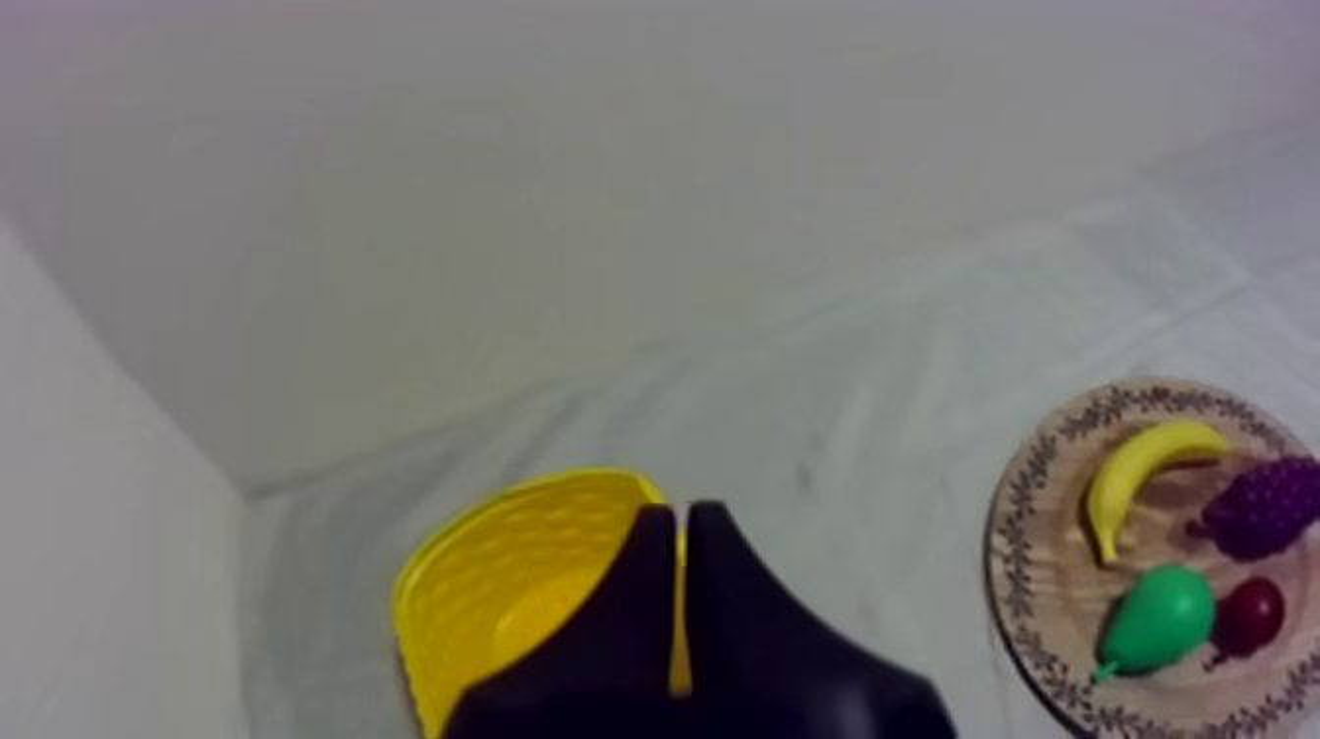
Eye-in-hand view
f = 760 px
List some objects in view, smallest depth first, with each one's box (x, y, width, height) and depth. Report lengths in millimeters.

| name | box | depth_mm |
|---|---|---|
| red toy fruit | [1212, 578, 73, 78] | 384 |
| green toy pear | [1094, 564, 122, 118] | 396 |
| purple grape bunch | [1188, 456, 132, 106] | 421 |
| round patterned plate | [986, 379, 334, 360] | 479 |
| yellow banana | [1086, 421, 144, 143] | 485 |
| yellow basket | [393, 470, 296, 269] | 544 |

